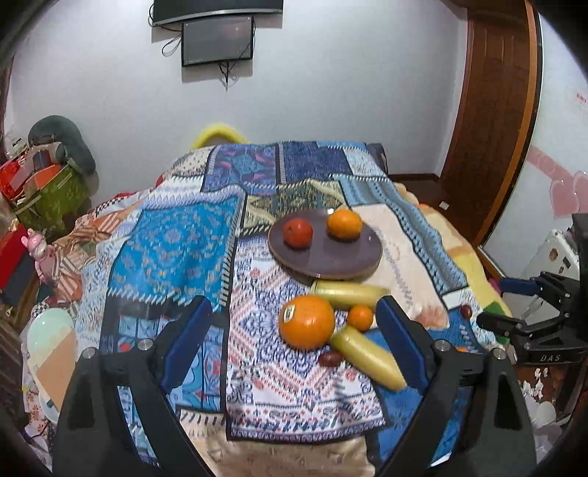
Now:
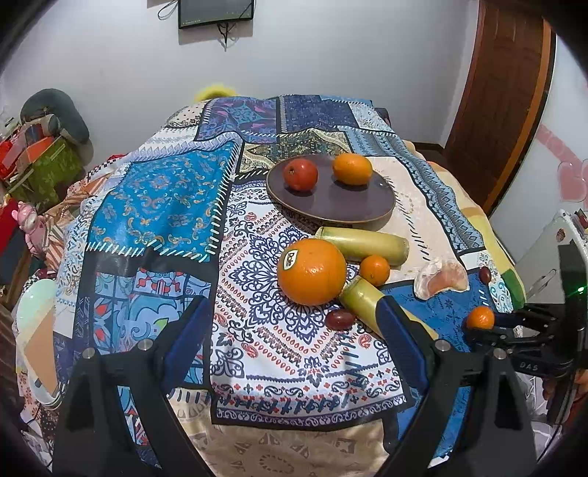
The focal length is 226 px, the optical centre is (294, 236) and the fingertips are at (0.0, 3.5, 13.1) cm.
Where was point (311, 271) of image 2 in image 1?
[306, 321]
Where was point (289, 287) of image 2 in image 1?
[288, 334]
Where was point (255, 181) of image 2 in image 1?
[258, 237]
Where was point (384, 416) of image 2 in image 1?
[367, 434]
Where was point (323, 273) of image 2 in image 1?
[315, 323]
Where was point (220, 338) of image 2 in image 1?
[234, 374]
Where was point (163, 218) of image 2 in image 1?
[179, 271]
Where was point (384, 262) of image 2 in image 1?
[368, 311]
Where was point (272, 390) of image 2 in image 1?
[275, 414]
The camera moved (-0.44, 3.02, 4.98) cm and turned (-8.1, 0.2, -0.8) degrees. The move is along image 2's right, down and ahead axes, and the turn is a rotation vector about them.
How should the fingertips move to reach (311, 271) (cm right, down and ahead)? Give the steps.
Match in image 1: (306, 321)
Lens distortion: too large to triangulate
Depth ≈ 19.1 cm
Right of the camera = (x − centre x) × depth / focal length = (311 − 294) × 19.1 / 226 = 1.4 cm
Down from the camera = (y − centre y) × depth / focal length = (271 − 236) × 19.1 / 226 = 3.0 cm
Offset = (right, down, depth) − fingertips = (1.4, 3.0, 19.1) − (0.0, 3.5, 13.1) = (1.4, -0.5, 6.0) cm
Would the fingertips close on that exact spot? no
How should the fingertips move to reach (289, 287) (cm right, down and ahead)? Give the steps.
Match in image 1: (288, 334)
Lens distortion: too large to triangulate
Depth ≈ 19.5 cm
Right of the camera = (x − centre x) × depth / focal length = (289 − 294) × 19.5 / 226 = -0.4 cm
Down from the camera = (y − centre y) × depth / focal length = (287 − 236) × 19.5 / 226 = 4.4 cm
Offset = (right, down, depth) − fingertips = (-0.4, 4.4, 19.5) − (0.0, 3.5, 13.1) = (-0.4, 0.9, 6.4) cm
Would the fingertips close on that exact spot? no
